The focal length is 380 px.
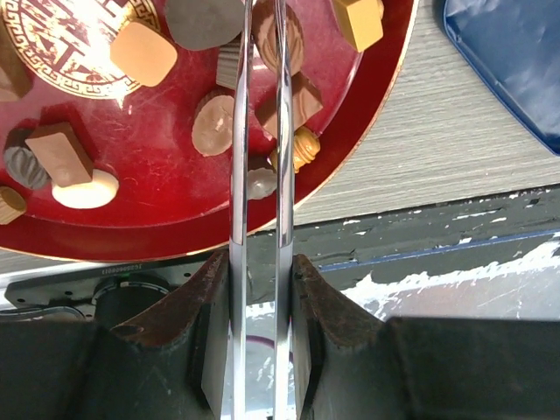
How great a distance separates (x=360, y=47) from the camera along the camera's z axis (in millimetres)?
183

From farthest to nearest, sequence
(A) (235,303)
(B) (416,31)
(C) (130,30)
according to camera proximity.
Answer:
(B) (416,31) → (C) (130,30) → (A) (235,303)

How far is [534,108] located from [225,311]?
0.248m

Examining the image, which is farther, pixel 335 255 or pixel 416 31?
pixel 335 255

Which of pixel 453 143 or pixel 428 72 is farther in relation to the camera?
pixel 453 143

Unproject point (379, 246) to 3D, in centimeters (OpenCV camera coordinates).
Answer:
(9.0, 3.3, 34.7)

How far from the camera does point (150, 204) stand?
26.0cm

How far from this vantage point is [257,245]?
12.45 inches

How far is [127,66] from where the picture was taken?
7.05 inches

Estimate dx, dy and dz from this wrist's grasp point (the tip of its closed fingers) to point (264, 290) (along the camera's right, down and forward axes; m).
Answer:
(-0.006, 0.059, 0.214)

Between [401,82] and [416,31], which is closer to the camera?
[416,31]

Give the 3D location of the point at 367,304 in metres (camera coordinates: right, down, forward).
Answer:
(0.094, 0.103, 0.416)

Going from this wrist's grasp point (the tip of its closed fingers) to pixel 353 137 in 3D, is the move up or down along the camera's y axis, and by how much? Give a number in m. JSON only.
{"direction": "up", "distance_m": 0.060}

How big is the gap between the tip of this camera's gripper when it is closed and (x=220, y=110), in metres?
0.090

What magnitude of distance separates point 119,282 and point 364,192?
0.208 metres

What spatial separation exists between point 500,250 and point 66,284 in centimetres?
40.2

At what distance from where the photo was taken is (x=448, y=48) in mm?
216

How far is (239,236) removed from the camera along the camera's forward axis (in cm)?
12.6

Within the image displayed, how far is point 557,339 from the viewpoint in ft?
0.111

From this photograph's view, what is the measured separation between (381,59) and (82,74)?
15.2 cm

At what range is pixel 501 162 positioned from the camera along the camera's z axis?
0.292 m

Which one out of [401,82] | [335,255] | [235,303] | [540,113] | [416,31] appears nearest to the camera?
[235,303]

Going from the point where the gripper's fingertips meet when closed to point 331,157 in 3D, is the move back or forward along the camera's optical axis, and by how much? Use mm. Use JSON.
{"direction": "forward", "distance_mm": 83}

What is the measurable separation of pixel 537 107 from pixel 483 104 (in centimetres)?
3.8

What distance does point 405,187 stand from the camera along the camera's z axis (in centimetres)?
29.5

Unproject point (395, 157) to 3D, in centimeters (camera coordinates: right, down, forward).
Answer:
(8.1, -3.7, 27.0)

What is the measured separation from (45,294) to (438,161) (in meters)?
0.334
